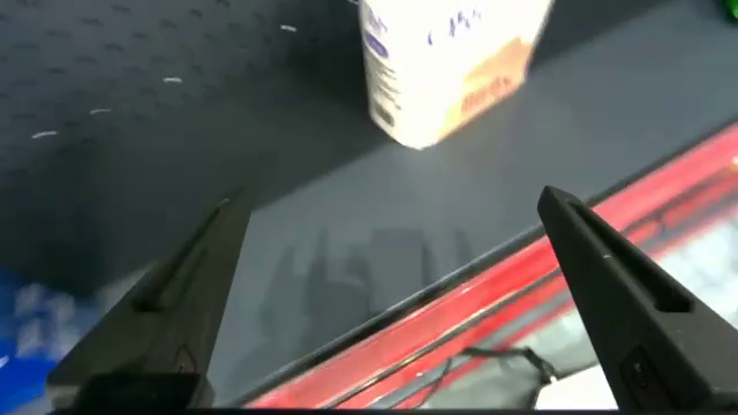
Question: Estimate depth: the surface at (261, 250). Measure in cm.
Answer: around 32.6 cm

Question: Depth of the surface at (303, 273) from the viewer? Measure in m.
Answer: around 0.311 m

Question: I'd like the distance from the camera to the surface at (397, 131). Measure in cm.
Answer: around 33.9 cm

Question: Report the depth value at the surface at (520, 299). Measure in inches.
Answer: around 11.4 in

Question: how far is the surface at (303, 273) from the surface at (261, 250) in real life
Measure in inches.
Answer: around 1.8 in

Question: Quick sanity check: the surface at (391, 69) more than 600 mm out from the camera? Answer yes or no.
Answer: no

